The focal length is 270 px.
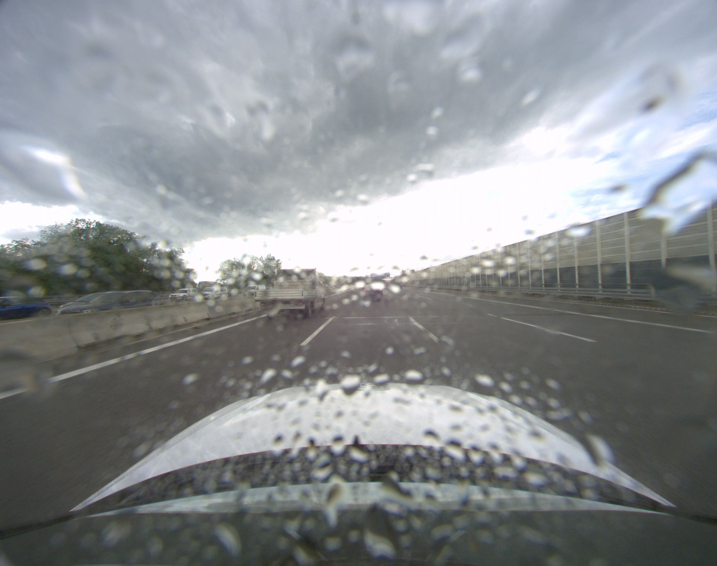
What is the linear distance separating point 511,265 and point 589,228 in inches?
437

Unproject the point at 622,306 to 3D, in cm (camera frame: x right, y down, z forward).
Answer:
(1360, 130, 1408)

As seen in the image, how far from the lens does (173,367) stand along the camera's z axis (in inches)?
204

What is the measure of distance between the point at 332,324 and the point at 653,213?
61.5ft

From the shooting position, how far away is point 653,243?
14987 millimetres

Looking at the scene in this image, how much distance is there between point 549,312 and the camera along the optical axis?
1248cm

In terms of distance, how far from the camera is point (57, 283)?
53559mm

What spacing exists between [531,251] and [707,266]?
45.4 ft

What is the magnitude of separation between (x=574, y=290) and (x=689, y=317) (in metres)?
9.70

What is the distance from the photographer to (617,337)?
6.83 metres

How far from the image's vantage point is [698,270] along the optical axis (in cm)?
1299

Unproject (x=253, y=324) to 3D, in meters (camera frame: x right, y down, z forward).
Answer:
(-3.99, 1.55, 9.70)

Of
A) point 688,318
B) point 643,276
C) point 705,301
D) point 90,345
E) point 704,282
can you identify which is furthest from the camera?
point 643,276

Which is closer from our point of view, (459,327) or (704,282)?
(459,327)

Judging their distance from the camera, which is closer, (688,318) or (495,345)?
(495,345)

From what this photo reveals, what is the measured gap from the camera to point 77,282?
196ft

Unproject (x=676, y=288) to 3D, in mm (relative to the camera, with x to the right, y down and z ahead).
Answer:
(16288, 342, 13967)

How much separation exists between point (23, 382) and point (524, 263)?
32375 mm

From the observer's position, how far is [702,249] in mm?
12828

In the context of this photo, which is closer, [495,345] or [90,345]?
[495,345]

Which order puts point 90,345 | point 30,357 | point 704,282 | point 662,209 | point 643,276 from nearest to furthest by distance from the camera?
point 30,357
point 90,345
point 704,282
point 662,209
point 643,276

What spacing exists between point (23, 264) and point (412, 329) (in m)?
90.1

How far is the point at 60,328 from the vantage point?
246 inches
